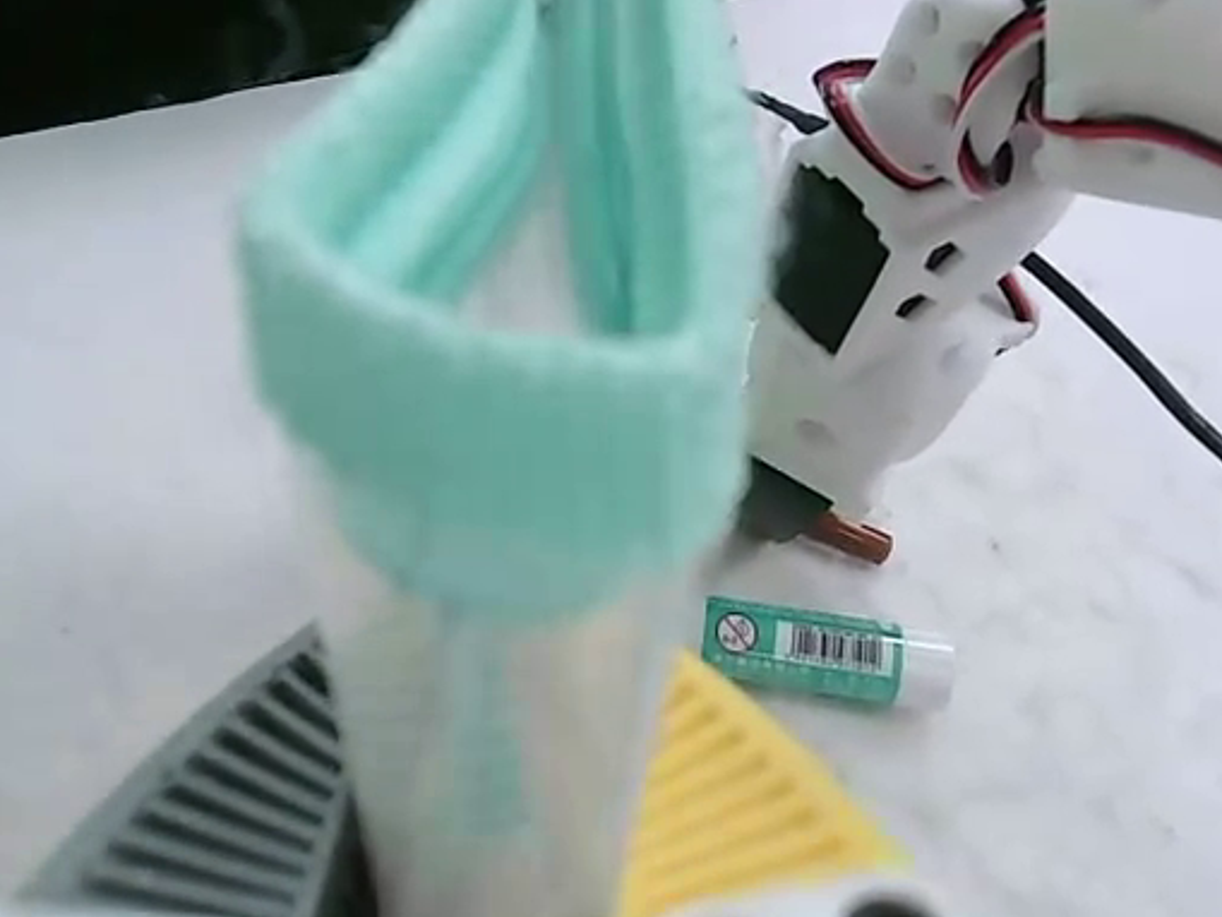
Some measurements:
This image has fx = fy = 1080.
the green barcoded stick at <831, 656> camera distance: 26.3 cm.
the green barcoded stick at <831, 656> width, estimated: 2.0 cm.
